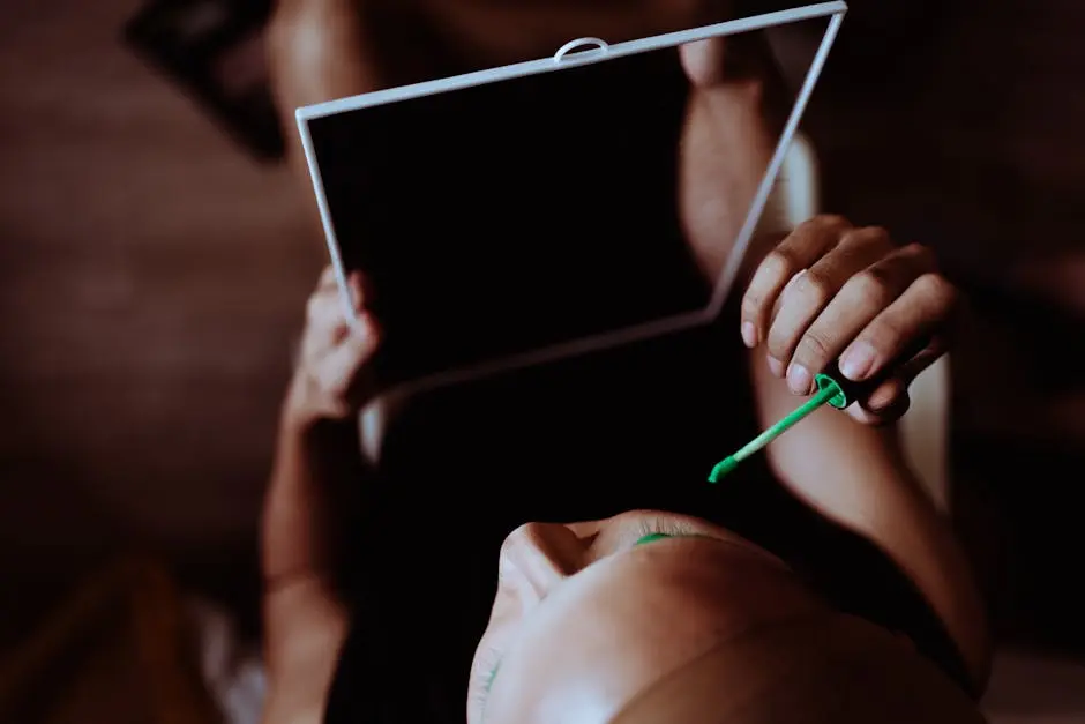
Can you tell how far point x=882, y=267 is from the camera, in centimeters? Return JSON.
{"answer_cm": 59.5}
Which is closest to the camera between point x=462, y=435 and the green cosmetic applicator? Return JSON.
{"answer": "green cosmetic applicator"}
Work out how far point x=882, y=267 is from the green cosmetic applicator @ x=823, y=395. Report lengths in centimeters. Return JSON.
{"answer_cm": 6.1}
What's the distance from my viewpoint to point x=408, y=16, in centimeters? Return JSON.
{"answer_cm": 70.8}
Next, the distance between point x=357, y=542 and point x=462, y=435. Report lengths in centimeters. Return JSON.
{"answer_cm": 7.4}
